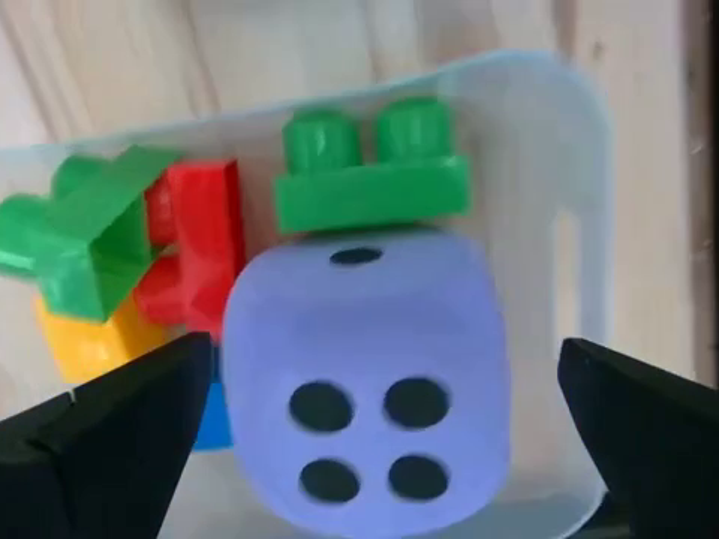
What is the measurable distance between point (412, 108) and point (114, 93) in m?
0.118

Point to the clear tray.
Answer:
[566, 105]

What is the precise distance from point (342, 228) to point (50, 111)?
132 mm

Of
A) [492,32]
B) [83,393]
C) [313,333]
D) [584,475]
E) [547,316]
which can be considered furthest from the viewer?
[584,475]

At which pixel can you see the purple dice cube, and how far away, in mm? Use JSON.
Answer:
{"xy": [370, 381], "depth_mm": 122}

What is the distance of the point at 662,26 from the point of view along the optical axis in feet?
0.557

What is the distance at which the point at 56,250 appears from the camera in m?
0.136

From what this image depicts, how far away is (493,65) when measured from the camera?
177 millimetres

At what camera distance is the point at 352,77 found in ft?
0.590

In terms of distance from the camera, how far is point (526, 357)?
215mm

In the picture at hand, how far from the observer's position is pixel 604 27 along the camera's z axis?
171 mm

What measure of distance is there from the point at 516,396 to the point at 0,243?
207 millimetres

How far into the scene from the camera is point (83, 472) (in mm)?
62

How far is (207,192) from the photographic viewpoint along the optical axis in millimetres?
160

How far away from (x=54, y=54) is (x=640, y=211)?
0.766 feet

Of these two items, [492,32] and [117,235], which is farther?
[492,32]

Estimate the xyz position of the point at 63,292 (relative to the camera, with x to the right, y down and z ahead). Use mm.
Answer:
(-86, 7, 138)

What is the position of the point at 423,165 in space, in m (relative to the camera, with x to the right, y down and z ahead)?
(0.019, -0.031, 0.148)

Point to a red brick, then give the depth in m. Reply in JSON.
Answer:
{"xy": [199, 241], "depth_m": 0.162}

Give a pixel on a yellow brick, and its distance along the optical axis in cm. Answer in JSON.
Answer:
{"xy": [89, 337], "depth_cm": 16.9}

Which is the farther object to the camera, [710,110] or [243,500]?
[243,500]
